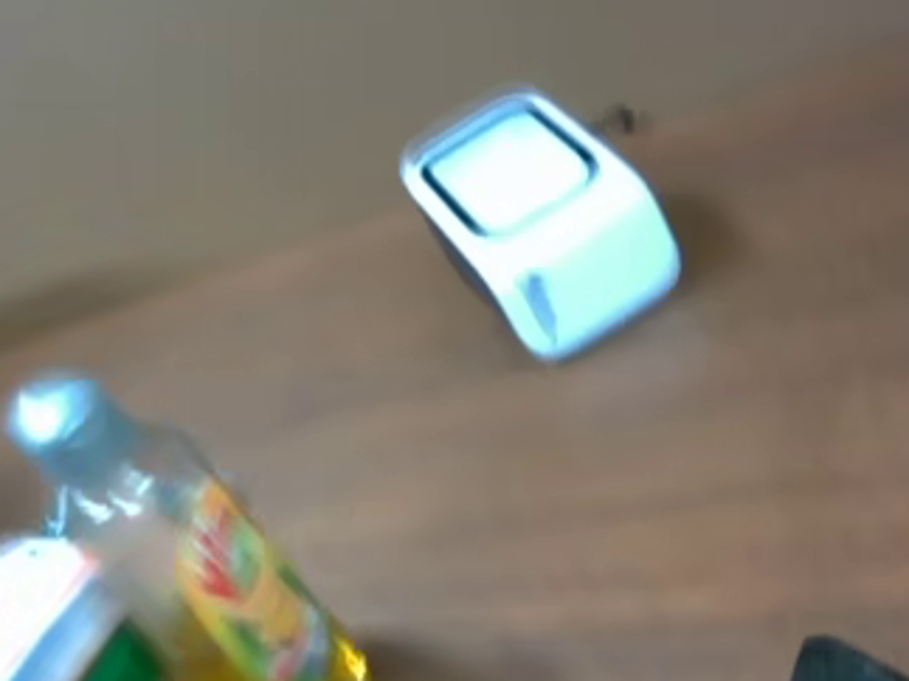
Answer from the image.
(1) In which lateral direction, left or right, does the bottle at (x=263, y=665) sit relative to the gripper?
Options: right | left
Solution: left
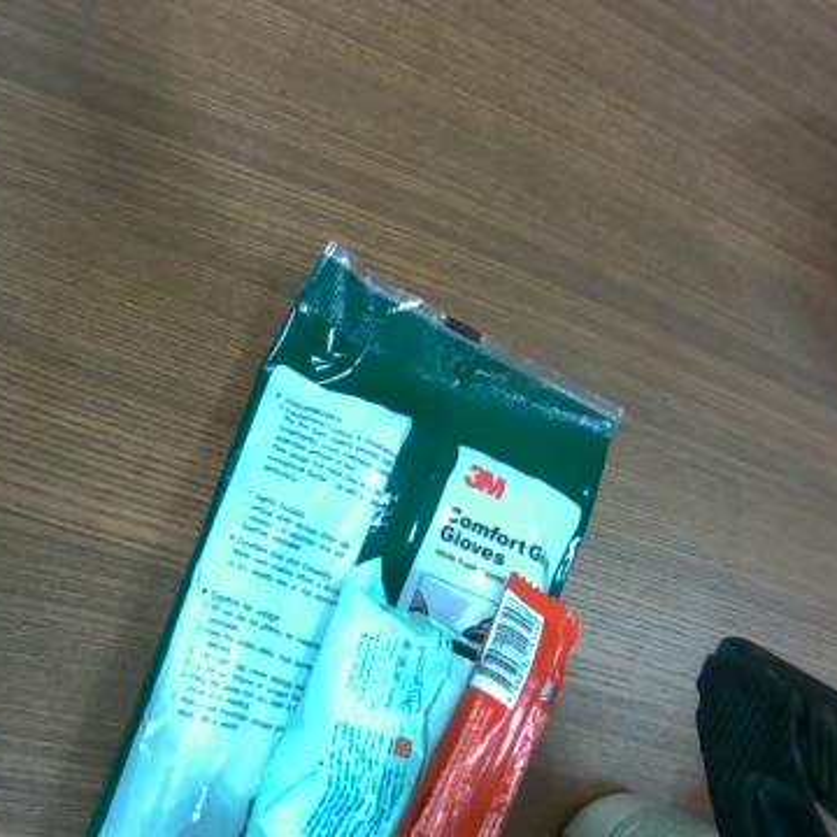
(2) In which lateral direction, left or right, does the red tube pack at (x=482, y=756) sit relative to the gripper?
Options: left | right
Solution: right
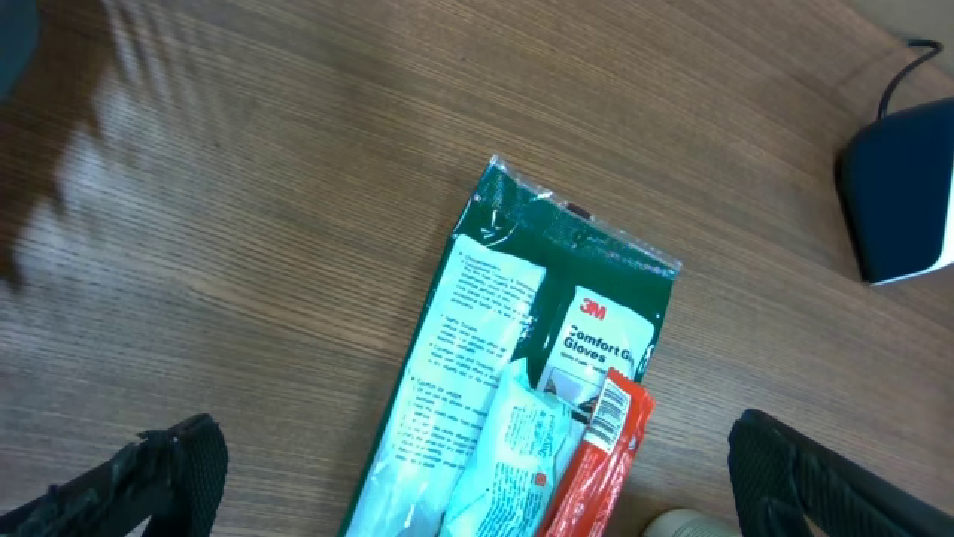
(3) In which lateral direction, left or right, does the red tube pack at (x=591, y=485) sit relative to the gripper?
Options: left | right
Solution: right
